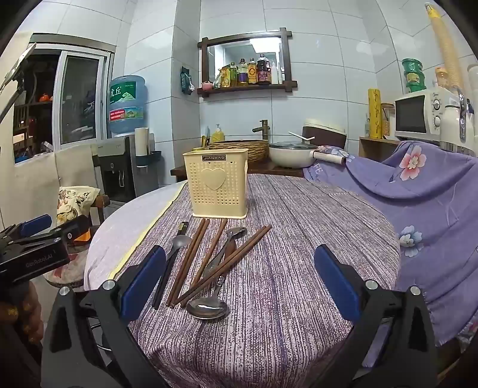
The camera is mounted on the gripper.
What is the distance between the camera and the small spoon at (179, 242) (metres)? Round it.
~0.32 metres
What is the distance between the camera and the cream holder at (217, 183) (metres)? Round it.
~0.40 metres
What is the distance between the camera and the large spoon at (208, 307) (metres)? Round it.
~0.17 metres
What is the distance between the camera and the brown chopsticks at (191, 259) (metres)? Round it.
~0.28 metres
